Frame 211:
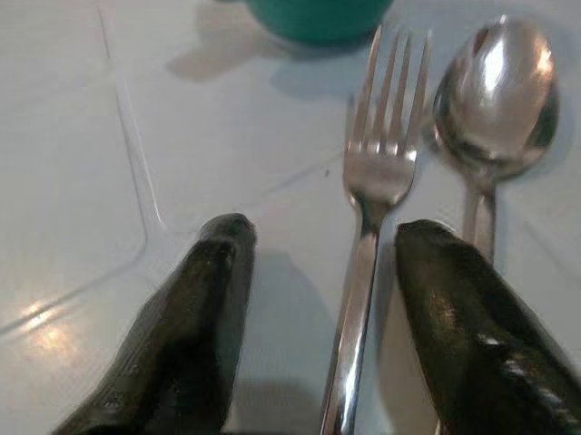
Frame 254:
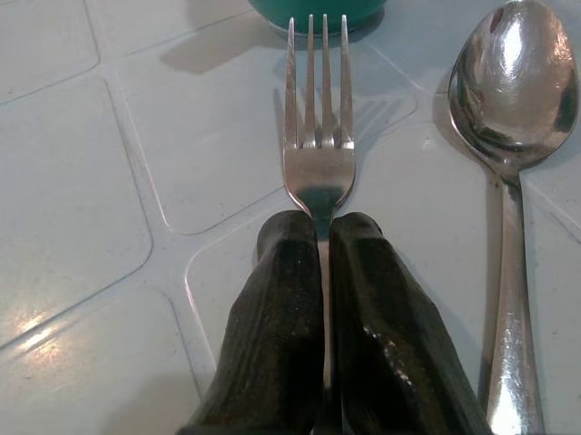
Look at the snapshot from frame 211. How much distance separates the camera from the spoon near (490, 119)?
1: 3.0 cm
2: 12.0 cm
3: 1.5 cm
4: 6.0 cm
2
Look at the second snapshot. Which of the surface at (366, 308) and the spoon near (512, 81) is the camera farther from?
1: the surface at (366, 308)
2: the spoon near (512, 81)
2
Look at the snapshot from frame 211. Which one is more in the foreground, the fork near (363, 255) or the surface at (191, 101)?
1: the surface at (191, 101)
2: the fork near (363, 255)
2
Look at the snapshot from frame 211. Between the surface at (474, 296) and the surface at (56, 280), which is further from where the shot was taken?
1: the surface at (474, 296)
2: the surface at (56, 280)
2
